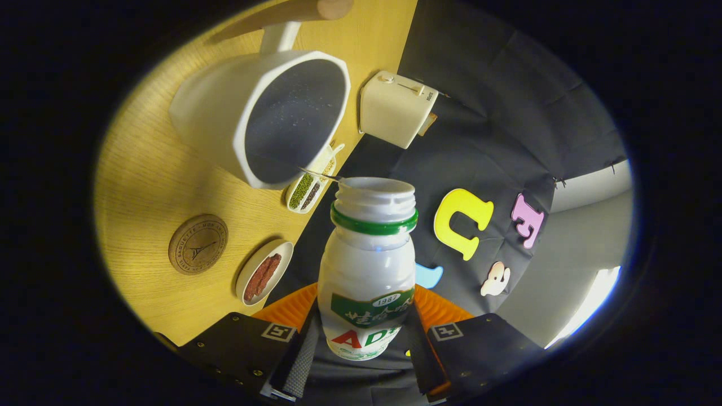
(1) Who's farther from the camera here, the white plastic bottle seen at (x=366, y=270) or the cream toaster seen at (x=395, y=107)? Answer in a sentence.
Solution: When the white plastic bottle seen at (x=366, y=270) and the cream toaster seen at (x=395, y=107) are compared by camera distance, the farther is the cream toaster.
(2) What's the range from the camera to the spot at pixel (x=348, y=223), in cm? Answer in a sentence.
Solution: In camera coordinates, the spot at pixel (x=348, y=223) has a depth of 8.2 cm.
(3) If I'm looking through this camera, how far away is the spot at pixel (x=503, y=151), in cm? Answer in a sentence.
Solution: Seen from the camera, the spot at pixel (x=503, y=151) lies at a depth of 82.2 cm.
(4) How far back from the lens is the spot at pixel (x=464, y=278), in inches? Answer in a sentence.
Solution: The distance between the lens and the spot at pixel (x=464, y=278) is 30.4 in.
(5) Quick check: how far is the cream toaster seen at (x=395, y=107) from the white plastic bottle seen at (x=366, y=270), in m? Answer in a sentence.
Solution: Between the cream toaster seen at (x=395, y=107) and the white plastic bottle seen at (x=366, y=270), the distance is 0.422 m.
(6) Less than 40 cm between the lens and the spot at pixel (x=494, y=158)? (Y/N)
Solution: N.
